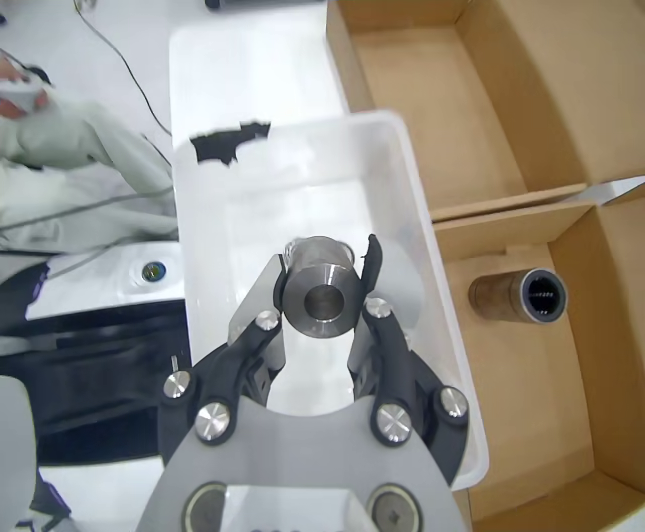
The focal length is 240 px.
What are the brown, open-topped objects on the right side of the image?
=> Cardboard boxes
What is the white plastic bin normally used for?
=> It is normally used for holding, storing or carrying items.
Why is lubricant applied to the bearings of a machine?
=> Lubricant reduces friction and wear between the moving surfaces.
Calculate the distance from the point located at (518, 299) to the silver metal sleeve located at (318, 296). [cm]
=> About 20.2 cm.
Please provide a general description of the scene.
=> A robotic gripper holds a metal cylindrical part above a white plastic bin. Open cardboard boxes stand to the right, one of them containing another cylindrical part. Part of a person in pale clothing is visible at the upper left.
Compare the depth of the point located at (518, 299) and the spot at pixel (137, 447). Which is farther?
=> The spot at pixel (137, 447).
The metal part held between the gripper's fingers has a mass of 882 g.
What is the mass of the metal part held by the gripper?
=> 882 g
